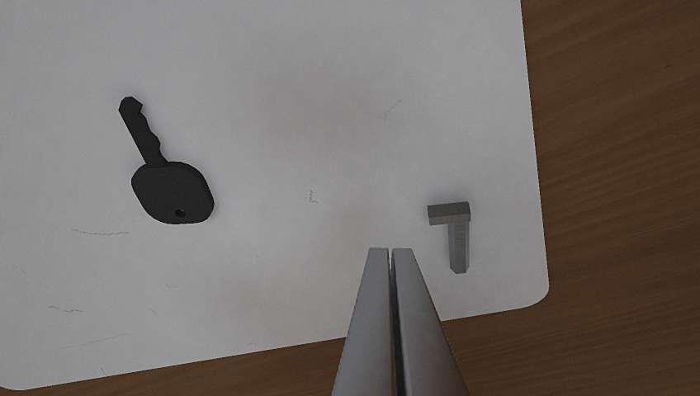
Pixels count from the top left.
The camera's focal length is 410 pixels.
**Question:** Is the hex key seen at [456, 231] more than 20 cm from where the picture was taken?
**Answer:** no

**Question:** Need to know if the spot at pixel [101, 173] is further from the camera than the spot at pixel [260, 89].
**Answer:** yes

**Question:** Which is nearer in depth, the spot at pixel [171, 54] or the spot at pixel [452, 185]?
**Answer:** the spot at pixel [171, 54]

